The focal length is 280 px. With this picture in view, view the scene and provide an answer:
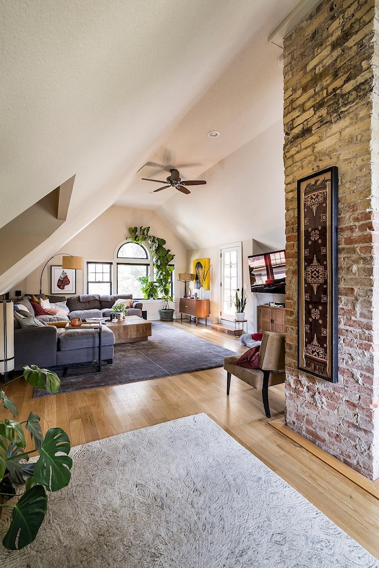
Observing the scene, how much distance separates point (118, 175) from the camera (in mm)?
3177

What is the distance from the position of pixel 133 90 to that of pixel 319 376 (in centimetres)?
220

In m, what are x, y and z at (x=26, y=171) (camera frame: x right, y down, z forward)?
(-0.58, -0.40, 0.98)

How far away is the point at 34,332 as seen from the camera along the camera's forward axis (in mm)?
3725

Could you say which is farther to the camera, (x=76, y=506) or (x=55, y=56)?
(x=76, y=506)

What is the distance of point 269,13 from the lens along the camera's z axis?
7.04ft

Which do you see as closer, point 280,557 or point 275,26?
point 280,557

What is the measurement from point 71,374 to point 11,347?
86cm

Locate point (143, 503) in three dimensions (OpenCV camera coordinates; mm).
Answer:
(-284, 1356, 1708)

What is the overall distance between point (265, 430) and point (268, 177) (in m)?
3.94

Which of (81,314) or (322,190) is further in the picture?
(81,314)

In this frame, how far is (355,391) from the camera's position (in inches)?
75.5

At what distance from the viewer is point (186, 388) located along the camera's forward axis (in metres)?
3.44

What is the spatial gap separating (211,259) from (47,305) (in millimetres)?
4545

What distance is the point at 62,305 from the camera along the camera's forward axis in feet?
23.9

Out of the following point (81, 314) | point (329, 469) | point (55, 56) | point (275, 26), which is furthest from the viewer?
point (81, 314)

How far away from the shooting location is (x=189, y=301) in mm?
8486

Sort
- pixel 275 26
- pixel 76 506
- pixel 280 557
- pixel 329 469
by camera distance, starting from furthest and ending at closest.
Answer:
pixel 275 26, pixel 329 469, pixel 76 506, pixel 280 557

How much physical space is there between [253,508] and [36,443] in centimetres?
131

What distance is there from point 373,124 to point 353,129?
13cm

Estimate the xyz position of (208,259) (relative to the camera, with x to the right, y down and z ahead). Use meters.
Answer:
(0.57, -0.75, 8.33)

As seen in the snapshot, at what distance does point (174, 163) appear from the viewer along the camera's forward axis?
5202 mm

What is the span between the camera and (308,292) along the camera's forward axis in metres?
2.23
